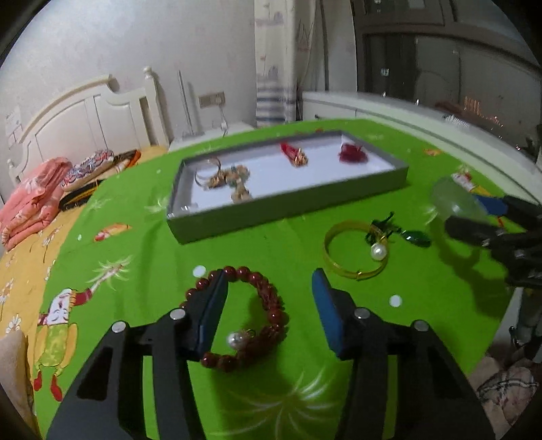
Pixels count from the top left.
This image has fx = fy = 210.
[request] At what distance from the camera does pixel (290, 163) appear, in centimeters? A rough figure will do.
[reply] Approx. 31 centimeters.
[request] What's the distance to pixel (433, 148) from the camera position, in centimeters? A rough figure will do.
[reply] Approx. 36 centimeters.
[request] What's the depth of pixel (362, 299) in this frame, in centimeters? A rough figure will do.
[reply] Approx. 13 centimeters.
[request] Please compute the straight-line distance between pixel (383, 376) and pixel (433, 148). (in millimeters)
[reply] Approx. 518 millimeters.
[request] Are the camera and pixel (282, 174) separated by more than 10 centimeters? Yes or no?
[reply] Yes.
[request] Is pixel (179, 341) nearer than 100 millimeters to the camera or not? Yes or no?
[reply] Yes.
